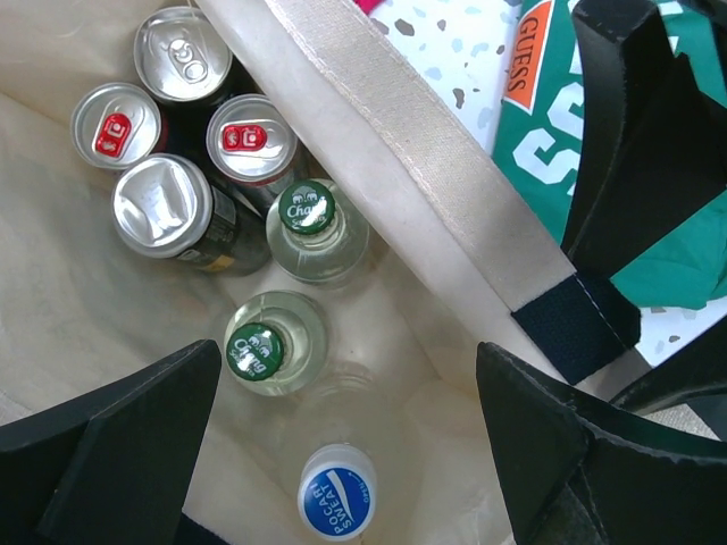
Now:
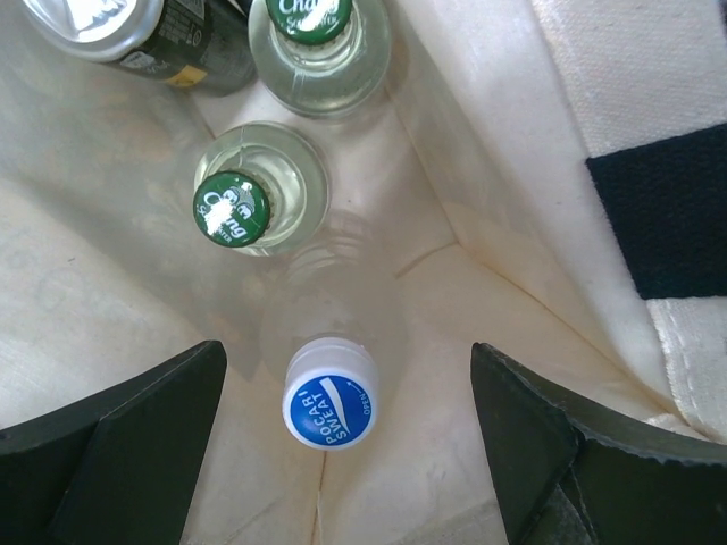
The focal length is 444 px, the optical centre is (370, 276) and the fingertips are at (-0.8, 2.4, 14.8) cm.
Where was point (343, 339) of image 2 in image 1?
[347, 445]
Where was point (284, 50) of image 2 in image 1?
[291, 239]
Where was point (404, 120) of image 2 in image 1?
[388, 285]
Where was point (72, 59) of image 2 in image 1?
[145, 258]
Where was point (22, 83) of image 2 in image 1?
[114, 268]
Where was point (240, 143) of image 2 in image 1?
[260, 305]
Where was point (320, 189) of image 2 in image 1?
[323, 337]
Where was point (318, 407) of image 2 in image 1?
[326, 497]
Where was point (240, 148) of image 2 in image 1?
[260, 309]
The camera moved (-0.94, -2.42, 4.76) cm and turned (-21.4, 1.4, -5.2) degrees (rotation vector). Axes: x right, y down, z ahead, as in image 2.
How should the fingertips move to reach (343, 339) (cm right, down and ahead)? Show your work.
Same point in image 1: (347, 445)
Lens distortion: small
With the camera's turn undone = (347, 445) rotated by (21.4, -1.4, 5.2) degrees = (331, 269)
Disparity in y = 269 - 339 = -70 px
Pixels from centre = 269 - 276 = -7 px
Depth = (focal length * move down - pixels from centre * move ahead) / disparity = (444 * (-2.42) - (-7) * 4.76) / (-70) = (-1074.48 - (-33.32)) / (-70) = -1041.16 / (-70) = 14.9 cm
Right of the camera = (x - centre x) * depth / focal length = (343 - 370) * 14.9 / 444 = -0.9 cm
Down from the camera = (y - centre y) * depth / focal length = (339 - 276) * 14.9 / 444 = 2.1 cm
Offset = (right, down, depth) - fingertips = (-0.9, 2.1, 14.9) - (-0.8, 2.4, 14.8) = (-0.1, -0.3, 0.1) cm
If I closed now, would that point be between the fingertips? yes
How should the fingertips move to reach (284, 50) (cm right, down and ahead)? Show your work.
Same point in image 1: (291, 239)
Lens distortion: small
With the camera's turn undone = (291, 239) rotated by (21.4, -1.4, 5.2) degrees = (282, 49)
Disparity in x = 282 - 284 = -2 px, too small to triangulate
Depth ≈ 15.9 cm
Right of the camera = (x - centre x) * depth / focal length = (284 - 370) * 15.9 / 444 = -3.1 cm
Down from the camera = (y - centre y) * depth / focal length = (50 - 276) * 15.9 / 444 = -8.1 cm
Offset = (right, down, depth) - fingertips = (-3.1, -8.1, 15.9) - (-0.8, 2.4, 14.8) = (-2.3, -10.5, 1.1) cm
If I closed now, would that point be between the fingertips? no
